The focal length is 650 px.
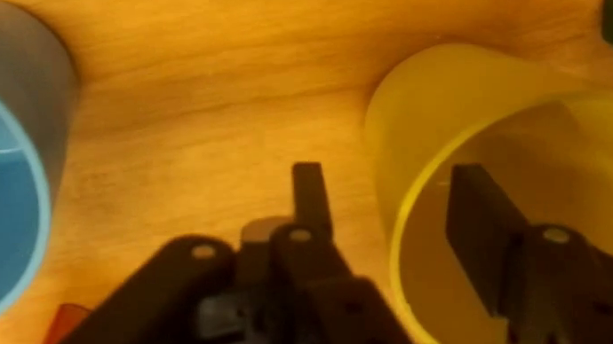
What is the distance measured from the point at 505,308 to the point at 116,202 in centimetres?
14.7

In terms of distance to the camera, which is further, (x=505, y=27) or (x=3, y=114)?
(x=505, y=27)

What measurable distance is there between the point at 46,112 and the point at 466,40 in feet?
0.464

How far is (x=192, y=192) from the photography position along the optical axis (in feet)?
0.785

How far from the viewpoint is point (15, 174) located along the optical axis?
20.9 cm

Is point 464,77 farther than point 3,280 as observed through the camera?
Yes

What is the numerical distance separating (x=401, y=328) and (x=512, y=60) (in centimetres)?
11.3

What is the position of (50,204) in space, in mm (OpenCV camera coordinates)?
(-57, 7, 142)

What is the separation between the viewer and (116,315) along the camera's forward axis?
10.1 centimetres

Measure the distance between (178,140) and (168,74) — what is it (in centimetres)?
2.5

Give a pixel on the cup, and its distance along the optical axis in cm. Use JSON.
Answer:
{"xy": [438, 89], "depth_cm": 18.0}

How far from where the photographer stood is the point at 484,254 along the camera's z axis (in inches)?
5.95

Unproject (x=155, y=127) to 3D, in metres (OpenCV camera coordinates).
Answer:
(-0.053, -0.016, 0.226)

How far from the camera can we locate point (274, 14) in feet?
0.701

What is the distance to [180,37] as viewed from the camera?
0.213 metres

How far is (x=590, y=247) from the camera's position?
0.129m

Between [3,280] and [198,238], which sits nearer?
[198,238]

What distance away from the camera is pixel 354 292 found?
10.2 centimetres
